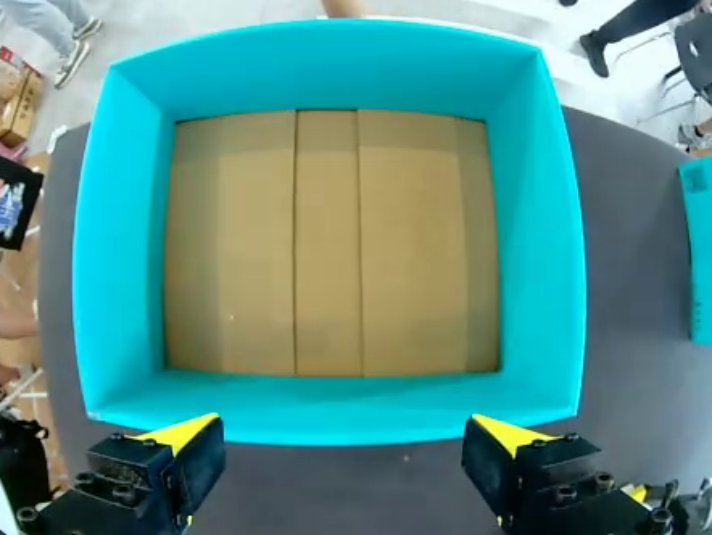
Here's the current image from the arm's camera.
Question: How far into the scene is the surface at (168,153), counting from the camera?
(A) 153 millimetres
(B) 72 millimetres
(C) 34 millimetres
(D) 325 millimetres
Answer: D

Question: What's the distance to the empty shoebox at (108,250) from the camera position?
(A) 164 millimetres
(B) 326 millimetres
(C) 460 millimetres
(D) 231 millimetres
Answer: D

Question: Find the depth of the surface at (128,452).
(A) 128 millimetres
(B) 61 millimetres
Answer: B

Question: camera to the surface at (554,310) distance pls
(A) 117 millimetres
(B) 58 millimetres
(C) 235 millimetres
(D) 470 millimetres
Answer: C

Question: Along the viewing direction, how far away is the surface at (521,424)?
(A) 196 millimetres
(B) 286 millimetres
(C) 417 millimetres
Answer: A

